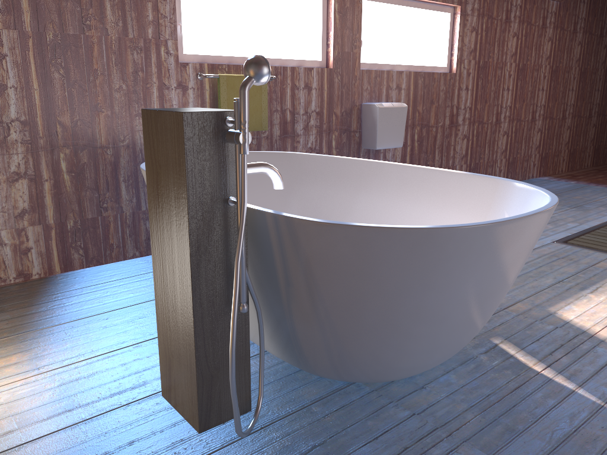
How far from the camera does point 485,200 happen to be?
225 centimetres

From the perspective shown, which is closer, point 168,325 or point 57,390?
point 168,325

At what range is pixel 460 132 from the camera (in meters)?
5.13

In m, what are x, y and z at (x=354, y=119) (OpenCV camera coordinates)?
(0.40, -0.86, 4.19)

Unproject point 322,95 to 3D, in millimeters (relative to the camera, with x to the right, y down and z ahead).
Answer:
(144, -987, 3934)

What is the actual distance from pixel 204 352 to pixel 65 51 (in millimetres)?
2027

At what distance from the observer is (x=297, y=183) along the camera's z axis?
3042 mm

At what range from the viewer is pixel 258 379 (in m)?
1.89

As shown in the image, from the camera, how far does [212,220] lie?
1.47 meters

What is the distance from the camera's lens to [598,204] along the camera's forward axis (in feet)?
15.9

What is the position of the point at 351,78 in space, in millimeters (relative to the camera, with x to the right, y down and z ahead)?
(370, -1157, 4081)

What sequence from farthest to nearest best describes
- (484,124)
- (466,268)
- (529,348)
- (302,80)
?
(484,124) > (302,80) > (529,348) > (466,268)

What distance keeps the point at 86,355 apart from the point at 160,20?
1.98 m

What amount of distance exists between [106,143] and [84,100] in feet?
0.85

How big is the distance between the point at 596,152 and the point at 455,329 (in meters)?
6.71

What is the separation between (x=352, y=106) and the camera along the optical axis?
163 inches

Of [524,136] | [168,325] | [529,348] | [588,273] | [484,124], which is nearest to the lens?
[168,325]

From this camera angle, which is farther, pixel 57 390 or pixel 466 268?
pixel 57 390

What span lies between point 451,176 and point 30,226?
2202 millimetres

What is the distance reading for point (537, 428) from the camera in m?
1.62

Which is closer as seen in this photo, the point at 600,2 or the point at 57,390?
the point at 57,390

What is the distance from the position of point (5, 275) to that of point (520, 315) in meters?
2.63

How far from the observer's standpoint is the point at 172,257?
1.54 m
